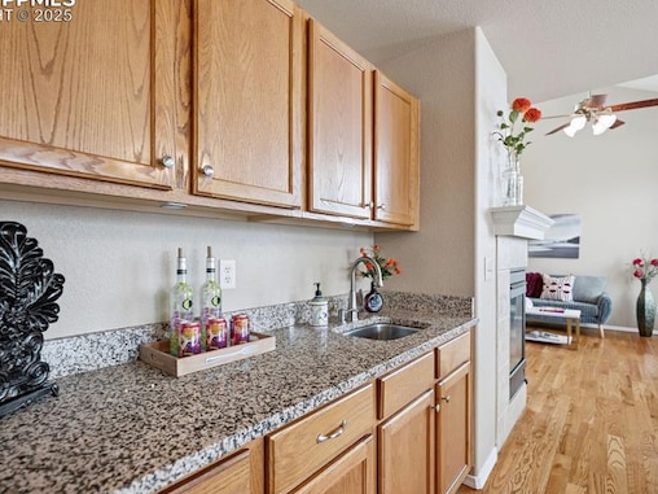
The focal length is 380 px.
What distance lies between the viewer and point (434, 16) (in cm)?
192

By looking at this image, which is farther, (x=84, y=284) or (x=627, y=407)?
(x=627, y=407)

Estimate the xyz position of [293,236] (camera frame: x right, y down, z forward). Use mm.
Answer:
(-172, -49, 1823)

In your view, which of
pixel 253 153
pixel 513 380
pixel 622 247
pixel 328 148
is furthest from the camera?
pixel 622 247

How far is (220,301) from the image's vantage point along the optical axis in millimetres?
1338

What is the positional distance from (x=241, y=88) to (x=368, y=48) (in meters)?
1.37

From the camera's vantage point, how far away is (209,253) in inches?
52.3

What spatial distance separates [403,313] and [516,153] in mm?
1207

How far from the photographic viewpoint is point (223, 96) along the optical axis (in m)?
1.11

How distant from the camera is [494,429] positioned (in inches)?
87.5

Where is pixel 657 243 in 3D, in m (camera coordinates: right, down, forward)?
(4.71, -0.05, 5.46)

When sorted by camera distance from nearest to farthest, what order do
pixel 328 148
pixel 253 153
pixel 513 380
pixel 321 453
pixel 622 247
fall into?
1. pixel 321 453
2. pixel 253 153
3. pixel 328 148
4. pixel 513 380
5. pixel 622 247

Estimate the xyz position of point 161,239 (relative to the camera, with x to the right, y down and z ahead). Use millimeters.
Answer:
(-573, -26, 1294)

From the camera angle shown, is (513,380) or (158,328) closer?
(158,328)

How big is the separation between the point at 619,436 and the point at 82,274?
3215 mm

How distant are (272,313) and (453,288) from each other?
0.99 metres

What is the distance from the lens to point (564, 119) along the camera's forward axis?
623cm

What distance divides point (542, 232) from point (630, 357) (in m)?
2.81

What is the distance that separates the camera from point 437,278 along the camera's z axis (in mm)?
2095

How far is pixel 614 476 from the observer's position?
2055 millimetres

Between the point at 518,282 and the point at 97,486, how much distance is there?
2815 mm

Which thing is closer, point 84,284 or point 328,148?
point 84,284

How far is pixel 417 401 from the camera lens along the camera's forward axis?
1434 mm
